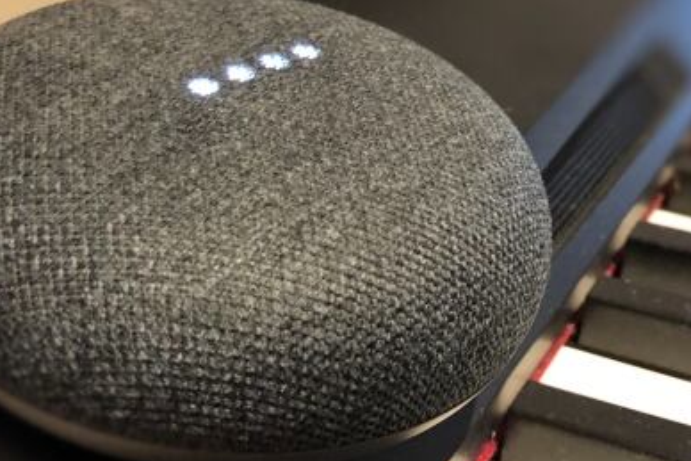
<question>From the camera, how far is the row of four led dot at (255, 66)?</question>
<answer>21.7cm</answer>
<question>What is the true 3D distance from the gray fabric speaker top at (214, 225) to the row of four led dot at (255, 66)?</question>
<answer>3.2cm</answer>
